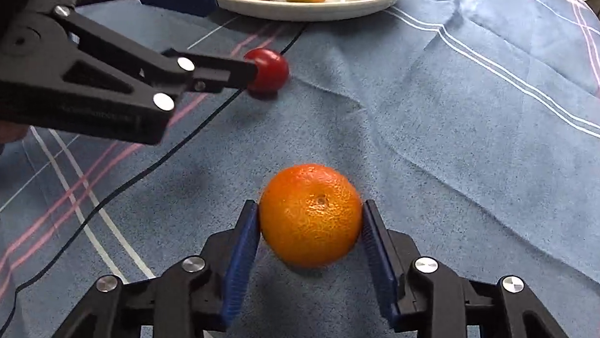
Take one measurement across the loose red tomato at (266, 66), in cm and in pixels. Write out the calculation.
Real size ≈ 3.1 cm
Edge pixels: (265, 48), (269, 96)
Apparent size = √((269 - 265)² + (96 - 48)²) = 48 px
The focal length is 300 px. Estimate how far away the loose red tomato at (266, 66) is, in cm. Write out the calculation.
Distance = focal length · real size / apparent size = 300 · 3.1 / 48 = 19.4 cm
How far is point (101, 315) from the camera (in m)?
0.049
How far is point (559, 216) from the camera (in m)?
0.145
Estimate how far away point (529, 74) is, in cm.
23.8
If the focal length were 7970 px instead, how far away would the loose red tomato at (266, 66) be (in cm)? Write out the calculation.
Distance = focal length · real size / apparent size = 7970 · 3.1 / 48 = 514.7 cm
